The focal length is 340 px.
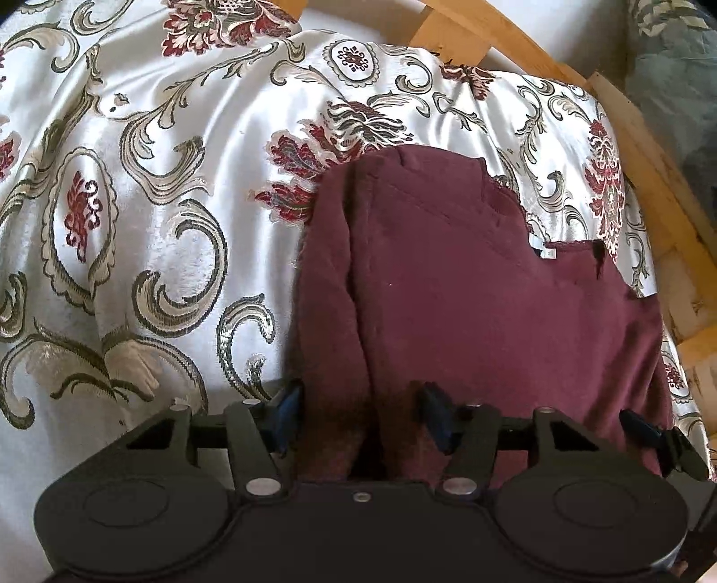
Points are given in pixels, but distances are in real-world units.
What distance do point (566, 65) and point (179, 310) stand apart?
2.368 ft

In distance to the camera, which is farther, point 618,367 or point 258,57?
point 618,367

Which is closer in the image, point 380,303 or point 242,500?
point 242,500

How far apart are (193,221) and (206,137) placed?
6.0cm

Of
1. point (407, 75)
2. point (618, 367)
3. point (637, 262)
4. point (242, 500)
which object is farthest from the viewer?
point (637, 262)

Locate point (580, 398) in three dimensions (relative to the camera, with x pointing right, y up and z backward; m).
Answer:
(0.182, -0.073, -0.236)

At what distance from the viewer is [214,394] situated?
5.04 inches

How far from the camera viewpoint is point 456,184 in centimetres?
22.4

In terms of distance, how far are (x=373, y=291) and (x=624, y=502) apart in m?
0.14

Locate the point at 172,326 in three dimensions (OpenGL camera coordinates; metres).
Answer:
(-0.082, -0.007, -0.127)

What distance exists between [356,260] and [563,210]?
284mm

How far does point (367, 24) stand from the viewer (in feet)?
0.98

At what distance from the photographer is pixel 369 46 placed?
11.25 inches

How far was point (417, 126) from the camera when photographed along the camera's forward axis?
0.26m

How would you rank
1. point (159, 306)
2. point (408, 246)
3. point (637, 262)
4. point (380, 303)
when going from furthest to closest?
point (637, 262), point (408, 246), point (380, 303), point (159, 306)

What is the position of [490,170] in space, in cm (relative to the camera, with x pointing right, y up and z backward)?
(11.3, 12.6, -26.9)

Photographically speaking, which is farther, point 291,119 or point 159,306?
point 291,119

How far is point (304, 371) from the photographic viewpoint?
0.478ft

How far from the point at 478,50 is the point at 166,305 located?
1.612 ft

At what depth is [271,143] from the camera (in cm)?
18.2

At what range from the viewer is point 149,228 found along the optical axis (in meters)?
0.14

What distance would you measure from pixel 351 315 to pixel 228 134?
0.436ft

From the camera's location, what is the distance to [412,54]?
12.25 inches
